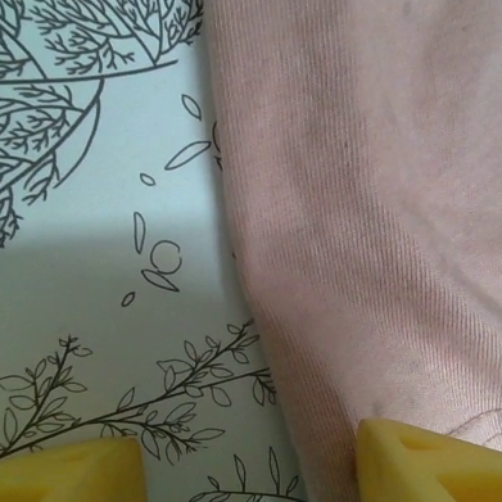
Sideways move to line up with the pink cloth at column 424, row 170, please. Report lengths in cm. Reply in plain English. Roughly 3.7 centimeters right for the pink cloth at column 424, row 170.
In gripper-forward terms, how far away is the pink cloth at column 424, row 170 from the tips, in cm? Answer in a sentence. The pink cloth at column 424, row 170 is 3.2 centimeters ahead.
Vertically, in the gripper's view, how far is the pink cloth at column 424, row 170 from the jaws' center line, in cm? Tell me briefly. 4.4 centimeters up.
